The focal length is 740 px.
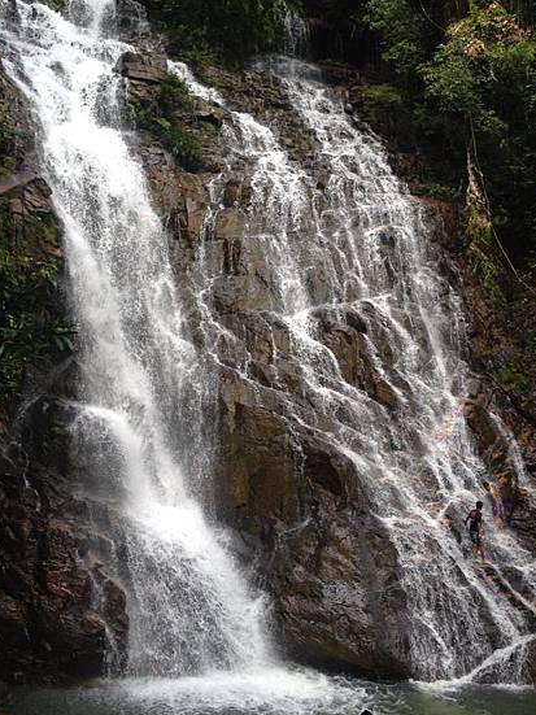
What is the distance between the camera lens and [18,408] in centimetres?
1232

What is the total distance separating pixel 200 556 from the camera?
462 inches

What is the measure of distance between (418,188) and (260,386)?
904 cm

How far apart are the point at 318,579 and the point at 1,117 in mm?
11979

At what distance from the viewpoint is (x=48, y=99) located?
1803 cm

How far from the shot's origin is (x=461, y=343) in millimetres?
16243

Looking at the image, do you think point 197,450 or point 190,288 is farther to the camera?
point 190,288

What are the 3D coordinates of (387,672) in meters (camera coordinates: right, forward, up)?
(1.71, 10.65, -4.52)

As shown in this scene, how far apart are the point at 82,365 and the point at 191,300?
279 centimetres

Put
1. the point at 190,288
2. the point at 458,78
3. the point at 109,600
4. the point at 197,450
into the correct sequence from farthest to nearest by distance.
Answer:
the point at 458,78 → the point at 190,288 → the point at 197,450 → the point at 109,600

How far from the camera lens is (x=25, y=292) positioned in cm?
705

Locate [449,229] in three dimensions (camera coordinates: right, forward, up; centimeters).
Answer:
(453, 1837, 320)

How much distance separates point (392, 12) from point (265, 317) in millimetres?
12353

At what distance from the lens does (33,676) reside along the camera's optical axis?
10207mm

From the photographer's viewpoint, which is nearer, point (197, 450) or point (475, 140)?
point (197, 450)

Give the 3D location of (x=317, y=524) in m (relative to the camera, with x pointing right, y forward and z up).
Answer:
(0.80, 12.00, -2.71)

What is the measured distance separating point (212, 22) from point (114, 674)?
8.60 m

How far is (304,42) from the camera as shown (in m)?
26.0

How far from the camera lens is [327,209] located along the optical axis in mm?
17765

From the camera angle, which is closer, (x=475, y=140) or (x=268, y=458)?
(x=268, y=458)

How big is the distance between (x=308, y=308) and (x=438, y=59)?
28.0 feet

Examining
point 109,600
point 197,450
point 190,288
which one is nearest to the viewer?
point 109,600

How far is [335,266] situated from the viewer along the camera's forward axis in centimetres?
1652
